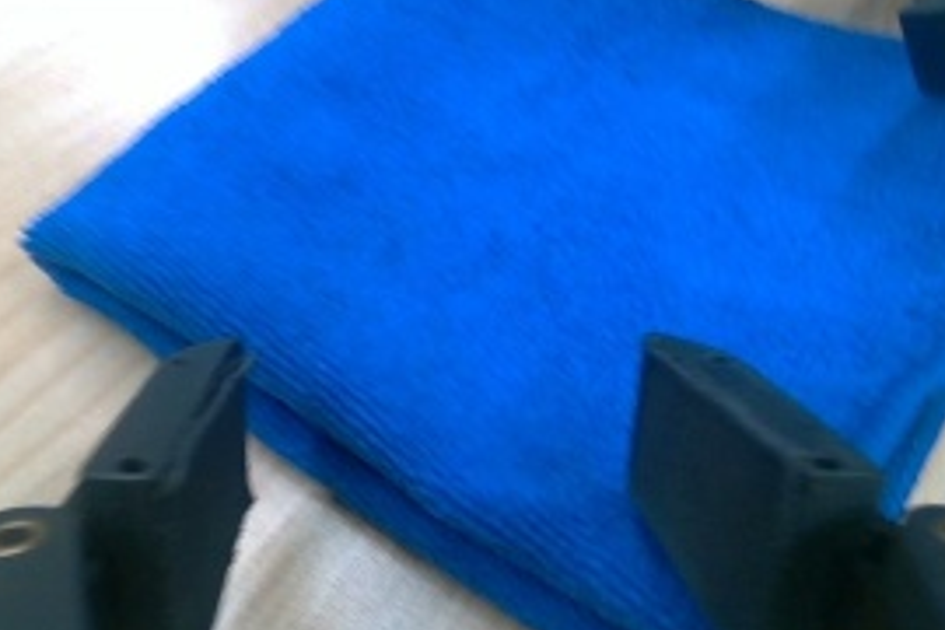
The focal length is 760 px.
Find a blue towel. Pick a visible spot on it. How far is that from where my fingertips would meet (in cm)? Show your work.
Where the fingertips would meet: at (430, 400), depth ≈ 11.4 cm
Blue towel: at (547, 155), depth ≈ 15.6 cm
Forward = object depth − fingertip depth = 15.6 − 11.4 = 4.2 cm
Right of the fingertips ≈ 2.8 cm
Down from the fingertips ≈ -4.8 cm
Distance = √(forward² + right² + down²) = √(4.2² + 2.8² + (-4.8)²) = 7.0 cm
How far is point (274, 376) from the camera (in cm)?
12.9
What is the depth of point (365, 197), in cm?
14.9
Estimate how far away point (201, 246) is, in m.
0.139
